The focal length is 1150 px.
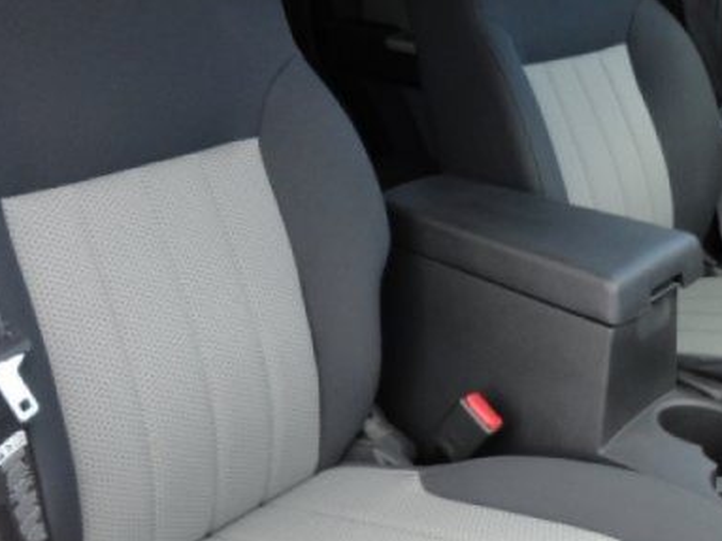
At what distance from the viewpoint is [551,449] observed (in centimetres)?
175

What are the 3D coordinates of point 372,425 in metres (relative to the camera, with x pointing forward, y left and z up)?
(1.83, -0.02, -0.24)

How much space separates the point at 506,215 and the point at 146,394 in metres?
0.70

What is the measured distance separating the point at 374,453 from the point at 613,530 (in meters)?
0.43

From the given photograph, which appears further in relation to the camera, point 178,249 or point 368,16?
point 368,16

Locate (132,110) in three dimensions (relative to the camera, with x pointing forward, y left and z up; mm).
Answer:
(1449, 292, 205)

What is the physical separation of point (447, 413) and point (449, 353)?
94 millimetres

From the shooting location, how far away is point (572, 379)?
1.69 m

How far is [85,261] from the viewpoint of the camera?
138cm

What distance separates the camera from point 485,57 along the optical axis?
81.2 inches

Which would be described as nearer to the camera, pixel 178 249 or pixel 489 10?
pixel 178 249

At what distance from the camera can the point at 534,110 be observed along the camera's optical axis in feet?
6.85

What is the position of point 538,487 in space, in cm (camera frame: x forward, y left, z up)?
(155, -23, -28)

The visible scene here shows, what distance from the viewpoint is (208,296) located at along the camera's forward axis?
1.49 m

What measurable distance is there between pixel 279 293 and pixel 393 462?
344 millimetres

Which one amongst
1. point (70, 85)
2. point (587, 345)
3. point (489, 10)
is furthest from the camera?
point (489, 10)

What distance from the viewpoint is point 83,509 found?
1.35 metres

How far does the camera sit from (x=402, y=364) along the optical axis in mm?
1920

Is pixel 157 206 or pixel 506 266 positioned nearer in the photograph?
pixel 157 206

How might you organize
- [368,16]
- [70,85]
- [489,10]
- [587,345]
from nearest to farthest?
[70,85], [587,345], [489,10], [368,16]

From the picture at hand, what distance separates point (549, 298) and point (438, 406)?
0.29m

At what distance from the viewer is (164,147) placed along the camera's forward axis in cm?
149

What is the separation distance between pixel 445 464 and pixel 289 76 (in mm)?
616
